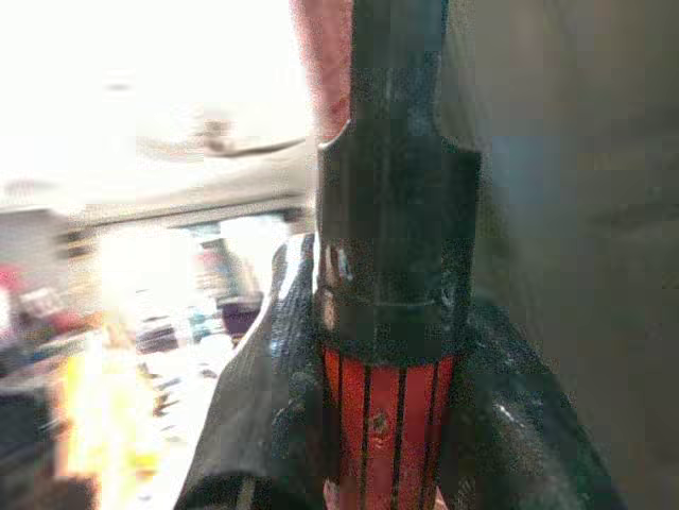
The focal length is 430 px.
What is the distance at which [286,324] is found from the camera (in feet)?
0.217

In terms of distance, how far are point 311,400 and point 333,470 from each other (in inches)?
0.87

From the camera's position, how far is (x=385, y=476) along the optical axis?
69mm

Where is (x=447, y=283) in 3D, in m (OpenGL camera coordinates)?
(0.015, -0.004, -0.060)

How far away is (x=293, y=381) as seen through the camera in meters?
0.057

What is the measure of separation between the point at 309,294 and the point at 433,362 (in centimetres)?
2.3

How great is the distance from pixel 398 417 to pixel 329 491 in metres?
0.021

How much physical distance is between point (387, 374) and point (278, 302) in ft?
0.070

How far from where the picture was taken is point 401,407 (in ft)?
0.210

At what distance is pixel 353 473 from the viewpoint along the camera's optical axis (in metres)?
0.070

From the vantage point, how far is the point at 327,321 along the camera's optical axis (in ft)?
0.207

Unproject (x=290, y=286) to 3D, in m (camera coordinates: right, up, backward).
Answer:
(-0.009, -0.006, -0.074)

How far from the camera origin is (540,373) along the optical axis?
0.060 meters

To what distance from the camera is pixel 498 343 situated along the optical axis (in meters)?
0.063

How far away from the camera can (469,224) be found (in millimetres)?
60

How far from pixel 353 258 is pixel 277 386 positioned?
0.020 meters

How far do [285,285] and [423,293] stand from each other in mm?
26

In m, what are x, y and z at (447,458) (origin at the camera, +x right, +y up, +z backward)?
(0.016, -0.031, -0.065)
